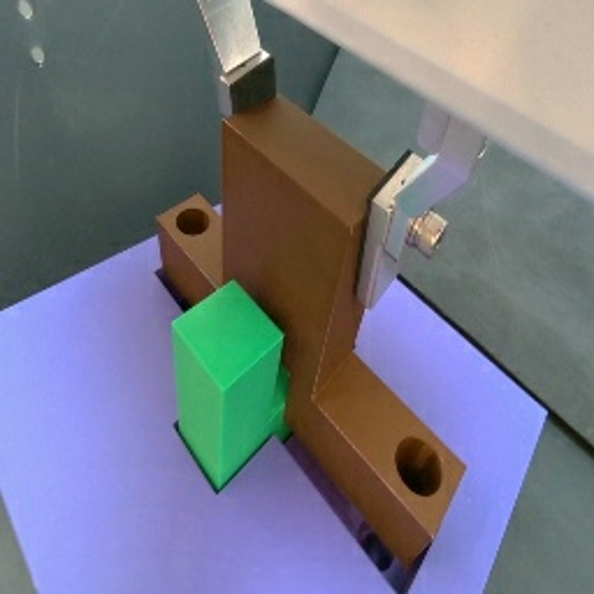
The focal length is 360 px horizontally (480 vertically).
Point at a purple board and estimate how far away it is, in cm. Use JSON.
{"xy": [103, 493], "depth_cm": 14.6}
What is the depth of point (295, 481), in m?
0.163
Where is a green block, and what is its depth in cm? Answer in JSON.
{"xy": [226, 349], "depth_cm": 13.0}
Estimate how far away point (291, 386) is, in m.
0.164
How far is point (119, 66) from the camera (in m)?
0.263
